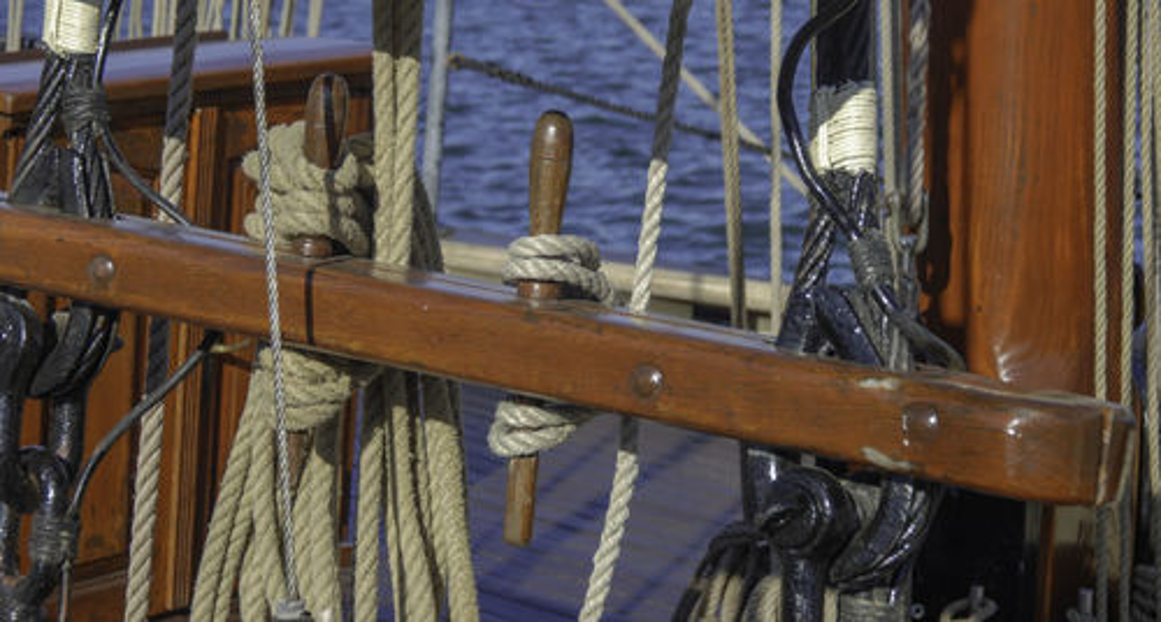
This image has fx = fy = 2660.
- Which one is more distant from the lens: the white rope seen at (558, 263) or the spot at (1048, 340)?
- The spot at (1048, 340)
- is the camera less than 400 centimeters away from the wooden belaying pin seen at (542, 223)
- Yep
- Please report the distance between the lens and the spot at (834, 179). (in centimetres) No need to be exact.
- 236 centimeters
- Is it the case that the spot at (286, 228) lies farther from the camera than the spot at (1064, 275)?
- Nope
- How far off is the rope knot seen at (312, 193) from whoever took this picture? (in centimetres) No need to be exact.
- 252 centimeters
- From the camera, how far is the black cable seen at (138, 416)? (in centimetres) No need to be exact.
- 256 centimeters
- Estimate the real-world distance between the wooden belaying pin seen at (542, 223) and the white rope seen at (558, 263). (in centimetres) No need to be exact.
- 5 centimeters
